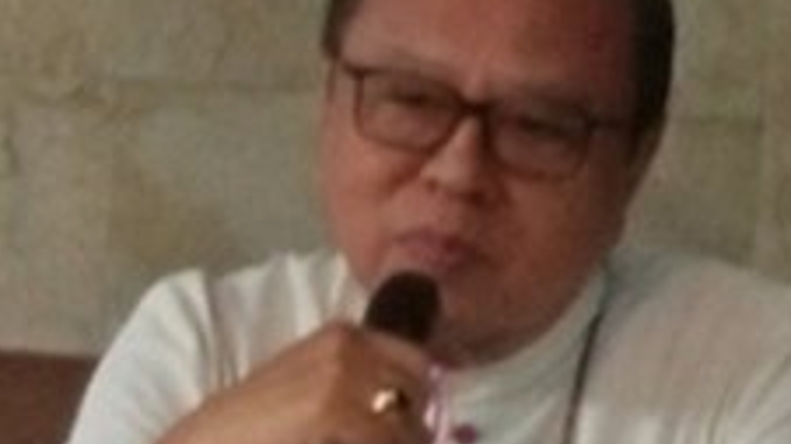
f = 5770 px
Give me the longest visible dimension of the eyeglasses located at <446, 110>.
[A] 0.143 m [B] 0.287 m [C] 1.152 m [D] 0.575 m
A
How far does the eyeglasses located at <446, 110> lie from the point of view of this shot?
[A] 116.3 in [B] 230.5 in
A
